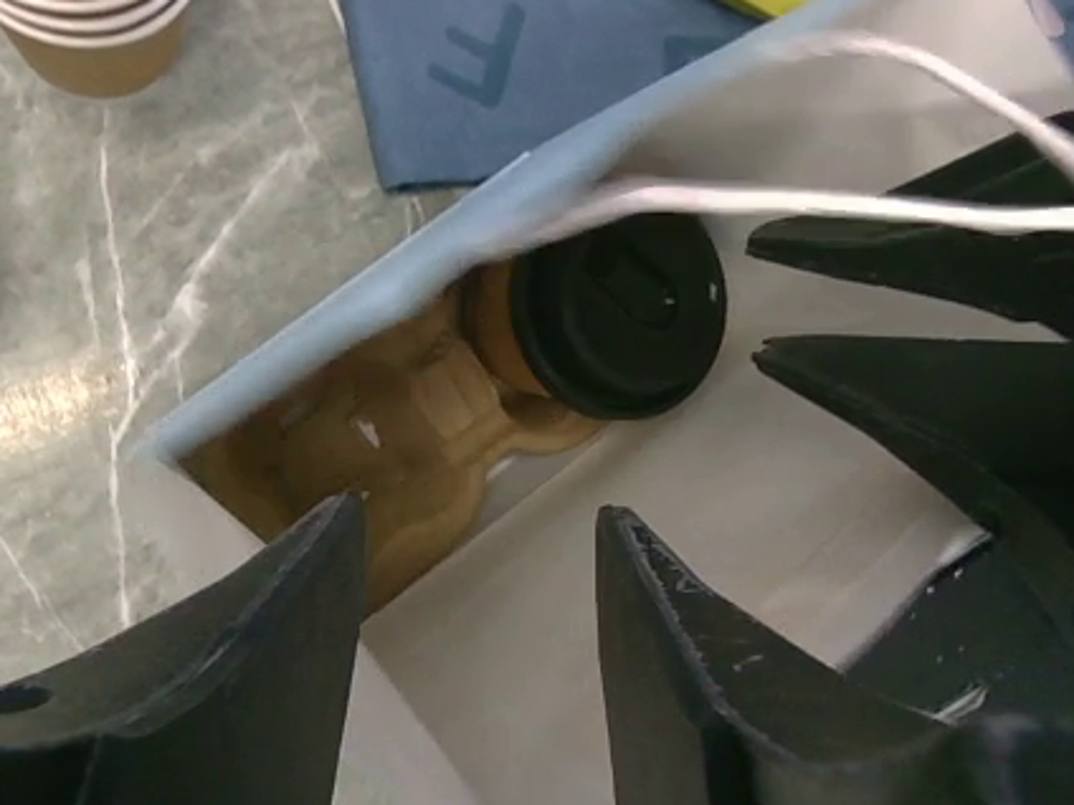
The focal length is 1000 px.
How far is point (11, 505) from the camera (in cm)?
40.1
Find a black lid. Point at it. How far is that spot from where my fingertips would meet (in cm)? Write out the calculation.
Where the fingertips would meet: at (478, 524), depth ≈ 14.9 cm
Black lid: at (614, 305), depth ≈ 35.2 cm
Ahead = object depth − fingertip depth = 35.2 − 14.9 = 20.3 cm
Right of the fingertips ≈ 4.0 cm
Down from the fingertips ≈ -5.4 cm
Distance = √(ahead² + right² + down²) = √(20.3² + 4.0² + (-5.4)²) = 21.4 cm
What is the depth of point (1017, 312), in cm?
17.6
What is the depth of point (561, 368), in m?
0.356
